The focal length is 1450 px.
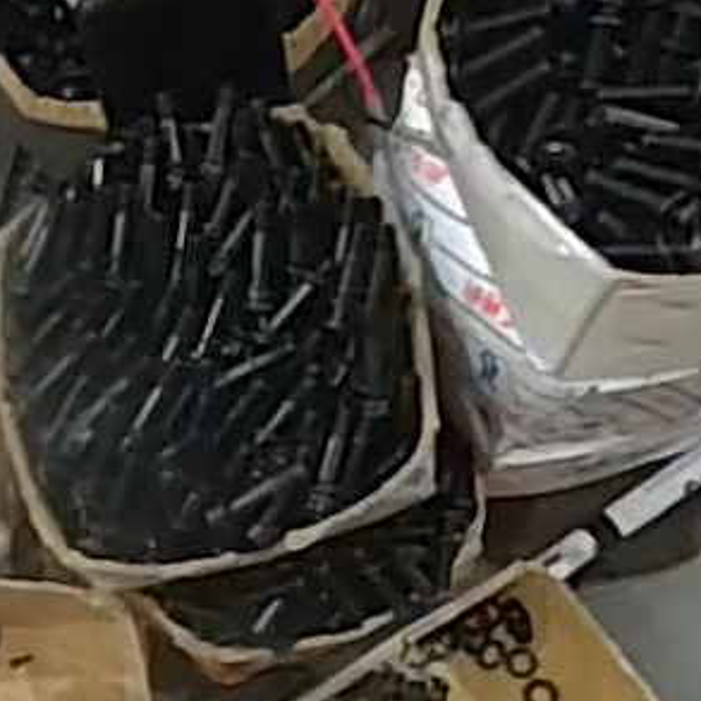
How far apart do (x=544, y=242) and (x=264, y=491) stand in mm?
126

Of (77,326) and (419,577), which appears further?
(419,577)

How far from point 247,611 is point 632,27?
0.868ft

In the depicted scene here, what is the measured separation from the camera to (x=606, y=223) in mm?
440

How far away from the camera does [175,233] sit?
1.707ft

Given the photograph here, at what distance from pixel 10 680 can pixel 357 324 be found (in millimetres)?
248

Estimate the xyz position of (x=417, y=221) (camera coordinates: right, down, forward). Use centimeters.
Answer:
(2.4, -4.6, 54.4)

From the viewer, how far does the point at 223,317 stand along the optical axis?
1.684ft

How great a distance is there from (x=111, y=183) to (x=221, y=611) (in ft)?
0.582

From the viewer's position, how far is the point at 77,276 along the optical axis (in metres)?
0.515

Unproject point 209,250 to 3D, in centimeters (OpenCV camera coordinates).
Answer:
(-5.0, -3.5, 51.8)

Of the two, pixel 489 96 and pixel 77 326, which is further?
pixel 77 326

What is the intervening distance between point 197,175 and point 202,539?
0.133 m

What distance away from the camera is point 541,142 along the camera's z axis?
17.73 inches

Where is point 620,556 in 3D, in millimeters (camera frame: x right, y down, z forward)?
(118, 91, 655)

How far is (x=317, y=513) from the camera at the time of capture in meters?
0.497

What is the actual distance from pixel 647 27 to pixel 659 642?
0.303 metres

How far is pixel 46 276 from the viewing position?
0.518 meters

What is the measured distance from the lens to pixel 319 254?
51.8 centimetres

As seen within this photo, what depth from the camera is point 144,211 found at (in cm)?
52.4

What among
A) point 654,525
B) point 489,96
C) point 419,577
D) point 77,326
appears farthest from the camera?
point 654,525

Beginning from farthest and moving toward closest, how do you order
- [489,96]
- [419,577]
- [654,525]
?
[654,525] > [419,577] > [489,96]
